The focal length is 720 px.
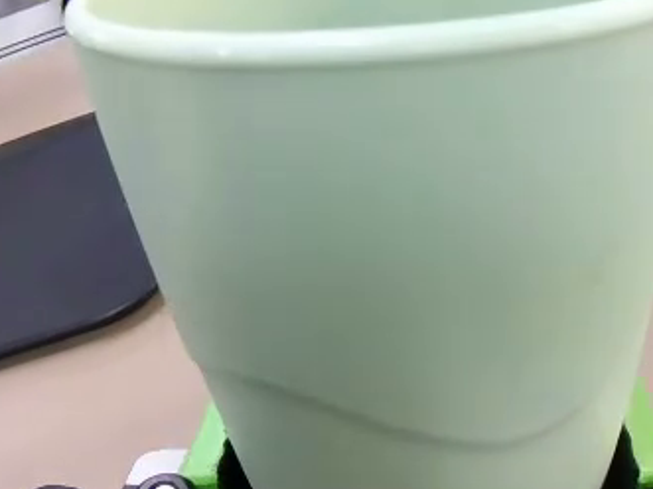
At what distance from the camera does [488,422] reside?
3.13 inches

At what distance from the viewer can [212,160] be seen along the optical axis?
6.3cm

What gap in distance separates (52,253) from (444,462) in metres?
0.466

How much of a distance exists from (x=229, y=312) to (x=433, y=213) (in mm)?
27

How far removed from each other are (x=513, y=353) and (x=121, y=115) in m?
0.047

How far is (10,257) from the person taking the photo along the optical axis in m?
0.508

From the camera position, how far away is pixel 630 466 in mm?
103

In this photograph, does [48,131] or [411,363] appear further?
[48,131]

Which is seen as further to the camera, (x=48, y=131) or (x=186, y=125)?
(x=48, y=131)

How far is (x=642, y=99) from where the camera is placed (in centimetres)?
5.8

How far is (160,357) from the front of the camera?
38.2 cm

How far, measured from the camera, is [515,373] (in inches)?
2.94

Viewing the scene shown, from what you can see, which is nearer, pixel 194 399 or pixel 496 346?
pixel 496 346

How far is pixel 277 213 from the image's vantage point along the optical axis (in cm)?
6.3

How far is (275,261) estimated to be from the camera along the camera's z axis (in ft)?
0.222

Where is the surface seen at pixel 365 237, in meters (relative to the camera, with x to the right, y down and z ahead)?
(0.003, -0.001, 0.063)

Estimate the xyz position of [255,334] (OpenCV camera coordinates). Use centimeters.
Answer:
(-0.8, 1.0, 7.7)

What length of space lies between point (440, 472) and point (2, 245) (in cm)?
51.7

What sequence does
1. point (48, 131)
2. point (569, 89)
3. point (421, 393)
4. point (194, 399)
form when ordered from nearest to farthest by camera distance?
1. point (569, 89)
2. point (421, 393)
3. point (194, 399)
4. point (48, 131)

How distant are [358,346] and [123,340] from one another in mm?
355

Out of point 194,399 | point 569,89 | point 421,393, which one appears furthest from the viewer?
point 194,399

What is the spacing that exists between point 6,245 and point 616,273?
53.3cm

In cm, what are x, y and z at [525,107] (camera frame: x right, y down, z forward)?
(1.6, -1.1, 5.5)
